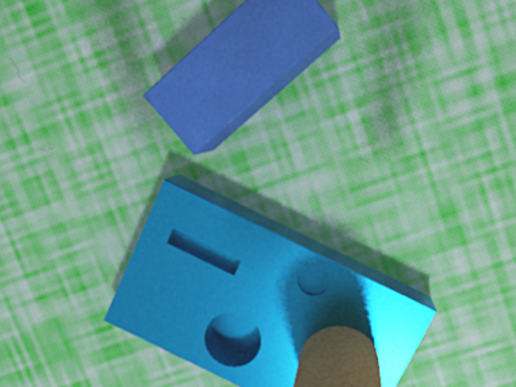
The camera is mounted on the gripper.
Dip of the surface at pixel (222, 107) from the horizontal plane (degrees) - 0°
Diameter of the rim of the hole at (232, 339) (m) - 0.03 meters
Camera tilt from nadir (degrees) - 12°
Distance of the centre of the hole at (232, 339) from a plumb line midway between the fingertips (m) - 0.04 meters
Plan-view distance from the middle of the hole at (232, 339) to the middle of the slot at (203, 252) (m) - 0.04 meters
